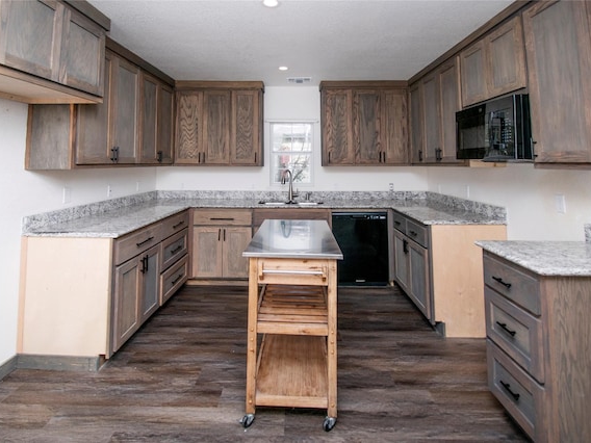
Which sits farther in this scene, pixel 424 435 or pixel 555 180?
pixel 555 180

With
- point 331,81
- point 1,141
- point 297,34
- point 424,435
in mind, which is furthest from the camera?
point 331,81

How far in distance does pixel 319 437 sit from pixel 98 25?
3.00 metres

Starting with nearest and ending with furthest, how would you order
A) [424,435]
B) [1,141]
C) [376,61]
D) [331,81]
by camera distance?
[424,435]
[1,141]
[376,61]
[331,81]

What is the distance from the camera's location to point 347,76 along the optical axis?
3.96 metres

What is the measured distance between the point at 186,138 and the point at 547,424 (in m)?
4.21

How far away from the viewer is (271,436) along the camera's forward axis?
1.66m

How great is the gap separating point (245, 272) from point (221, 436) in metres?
2.39

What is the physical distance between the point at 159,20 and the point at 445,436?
3274mm

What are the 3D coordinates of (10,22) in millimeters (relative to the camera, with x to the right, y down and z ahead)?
(-1421, -995, 1639)

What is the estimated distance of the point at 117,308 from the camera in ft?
7.68

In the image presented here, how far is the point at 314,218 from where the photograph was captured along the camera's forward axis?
12.8 feet

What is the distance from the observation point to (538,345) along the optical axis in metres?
1.47

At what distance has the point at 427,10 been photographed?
2.38 m

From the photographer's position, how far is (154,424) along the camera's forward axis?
1.74 meters

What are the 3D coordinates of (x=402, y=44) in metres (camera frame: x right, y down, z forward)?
(0.97, -1.61, 2.99)

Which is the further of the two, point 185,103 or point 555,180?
point 185,103

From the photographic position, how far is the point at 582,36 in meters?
1.58

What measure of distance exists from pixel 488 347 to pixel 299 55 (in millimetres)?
2940

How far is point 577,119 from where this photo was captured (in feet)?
5.39

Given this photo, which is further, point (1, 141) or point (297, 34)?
point (297, 34)

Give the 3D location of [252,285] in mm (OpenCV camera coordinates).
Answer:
(-225, 332, 1713)

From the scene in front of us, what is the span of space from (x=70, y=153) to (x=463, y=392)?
3062 mm
